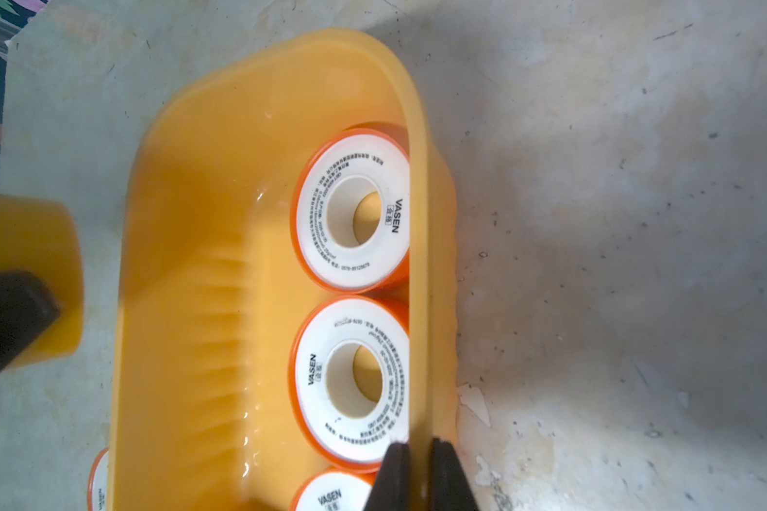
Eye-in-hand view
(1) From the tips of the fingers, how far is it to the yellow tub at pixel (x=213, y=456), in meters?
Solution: roughly 0.140 meters
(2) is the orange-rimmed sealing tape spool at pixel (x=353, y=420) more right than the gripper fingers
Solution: no
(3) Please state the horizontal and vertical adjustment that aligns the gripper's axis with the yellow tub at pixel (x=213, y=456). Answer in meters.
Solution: left 0.107 meters, down 0.073 meters
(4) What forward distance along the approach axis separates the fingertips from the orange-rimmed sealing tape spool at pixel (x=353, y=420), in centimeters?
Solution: roughly 2.8 centimeters
